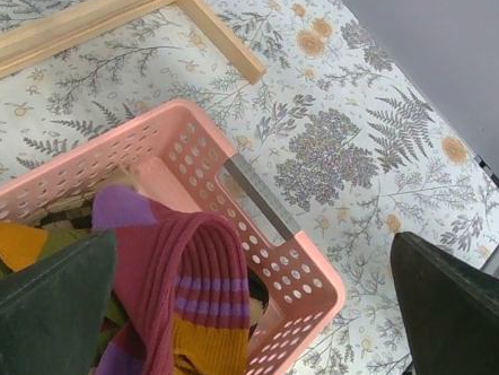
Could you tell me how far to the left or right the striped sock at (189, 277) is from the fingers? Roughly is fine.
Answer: It comes to 2 in to the left.
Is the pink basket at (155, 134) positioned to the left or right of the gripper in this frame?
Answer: Left for the pink basket at (155, 134).
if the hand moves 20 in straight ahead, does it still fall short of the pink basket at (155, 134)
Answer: no
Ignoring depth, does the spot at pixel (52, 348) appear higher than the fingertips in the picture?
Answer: No.
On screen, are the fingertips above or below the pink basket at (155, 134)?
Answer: The fingertips appear below the pink basket at (155, 134) in the image.
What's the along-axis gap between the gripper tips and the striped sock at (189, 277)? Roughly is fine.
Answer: 4 in in the pointing direction.
